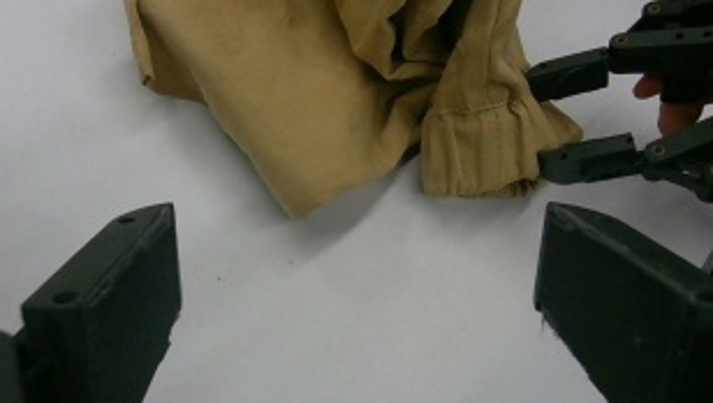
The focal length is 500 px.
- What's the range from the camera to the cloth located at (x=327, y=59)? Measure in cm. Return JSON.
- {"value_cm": 25.2}
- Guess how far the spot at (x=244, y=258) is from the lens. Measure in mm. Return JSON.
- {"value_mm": 218}
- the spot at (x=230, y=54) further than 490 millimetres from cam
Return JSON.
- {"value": false}
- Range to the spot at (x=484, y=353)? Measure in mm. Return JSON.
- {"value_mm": 236}
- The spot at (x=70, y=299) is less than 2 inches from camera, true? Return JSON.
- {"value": false}
